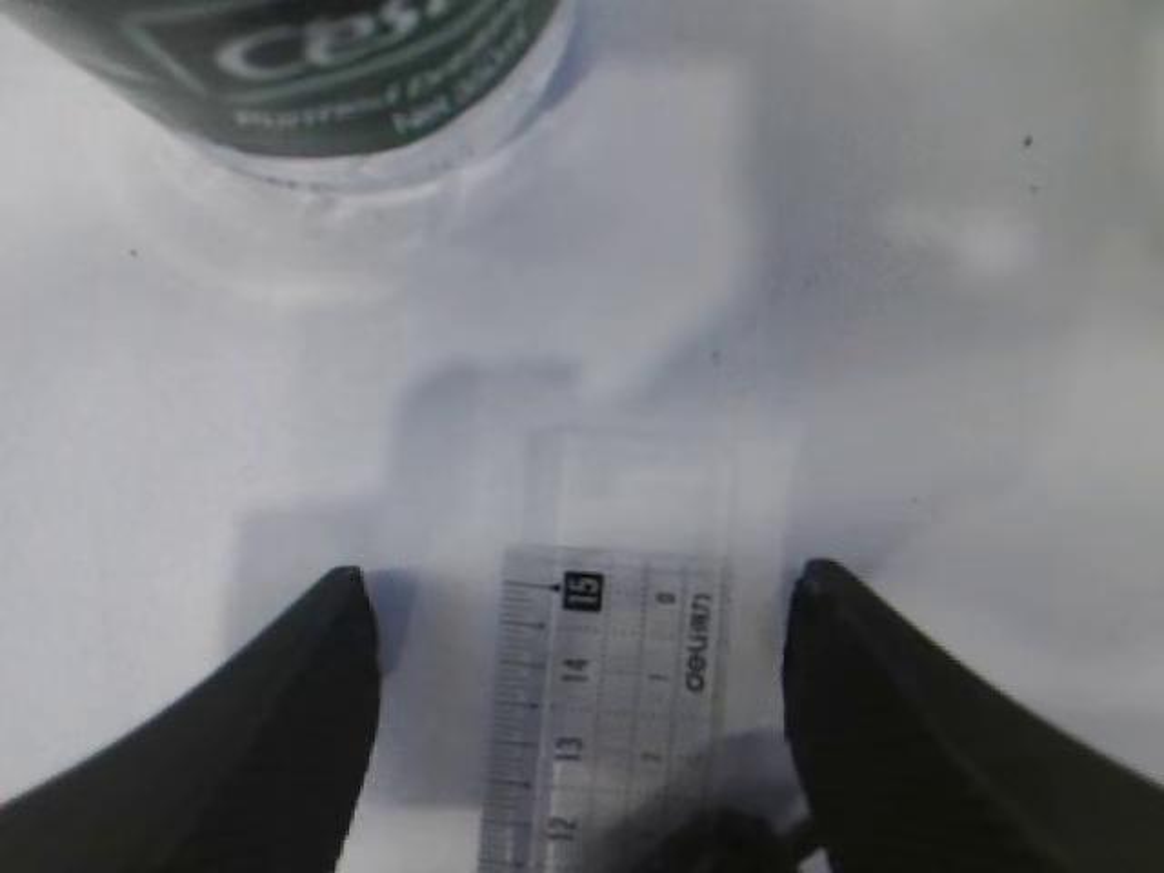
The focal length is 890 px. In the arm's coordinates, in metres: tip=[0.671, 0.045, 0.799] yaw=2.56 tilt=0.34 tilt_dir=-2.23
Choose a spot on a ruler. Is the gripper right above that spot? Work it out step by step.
Ruler: pixel (610, 692)
Spot straight below the gripper: (575, 577)
Gap right in the image ~ 0.005 m
Gap up in the image ~ -0.016 m
Image right, in the arm's axes = (cos(yaw), sin(yaw)) = (cos(2.56), sin(2.56)) = (-0.836, 0.549)
Image up, in the arm's axes = (-sin(yaw), cos(yaw)) = (-0.549, -0.836)
Move = gap right * image right + gap up * image up = 0.005 * (-0.836, 0.549) + (-0.016) * (-0.549, -0.836) = (0.005, 0.016) m
New position = tip + move = (0.671, 0.045) + (0.005, 0.016) = (0.676, 0.061) m
Distance to move = sqrt(0.005**2 + 0.016**2) = 0.017 m
Lined up (within 0.02 m)? 0.017 < 0.02, so yes
